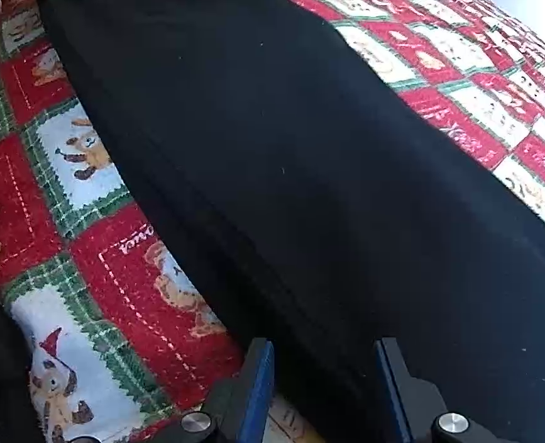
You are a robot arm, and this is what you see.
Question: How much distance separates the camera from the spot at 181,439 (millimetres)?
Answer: It's 69 millimetres away.

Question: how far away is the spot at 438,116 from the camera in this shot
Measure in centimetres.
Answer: I'd say 25.4 centimetres.

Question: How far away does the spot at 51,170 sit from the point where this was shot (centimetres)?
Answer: Estimated at 16.5 centimetres.

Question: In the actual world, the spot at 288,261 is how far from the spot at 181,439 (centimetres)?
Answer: The distance is about 7.8 centimetres.

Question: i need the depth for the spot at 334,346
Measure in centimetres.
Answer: I'd say 11.7 centimetres.

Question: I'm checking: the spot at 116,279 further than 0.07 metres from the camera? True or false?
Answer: true

